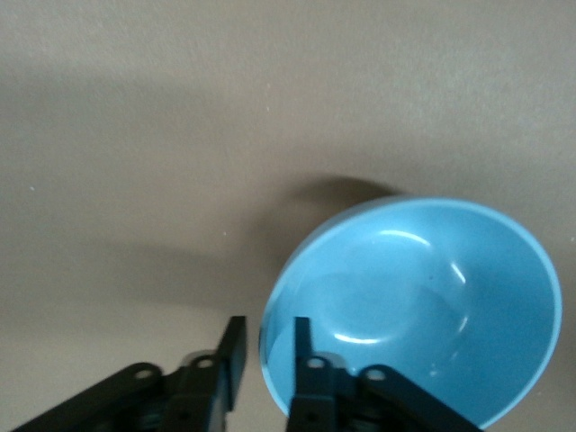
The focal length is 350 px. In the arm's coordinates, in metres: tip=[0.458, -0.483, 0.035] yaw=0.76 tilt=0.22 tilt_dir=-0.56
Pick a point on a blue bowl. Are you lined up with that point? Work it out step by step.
Blue bowl: pixel (414, 298)
Where the gripper would land: (268, 351)
Error right in the picture ≈ 0.079 m
Error up in the picture ≈ 0.010 m
Picture right, in the arm's axes = (cos(yaw), sin(yaw)) = (cos(0.76), sin(0.76)) = (0.725, 0.689)
Picture up, in the arm's axes = (-sin(yaw), cos(yaw)) = (-0.689, 0.725)
Move = error right · picture right + error up · picture up = 0.079 · (0.725, 0.689) + 0.010 · (-0.689, 0.725) = (0.050, 0.062) m
Target = tip + move = (0.458, -0.483) + (0.050, 0.062) = (0.508, -0.421) m
Length of the move = √(0.050² + 0.062²) = 0.080 m
Lined up (within 0.02 m)? 0.080 ≥ 0.02, so no
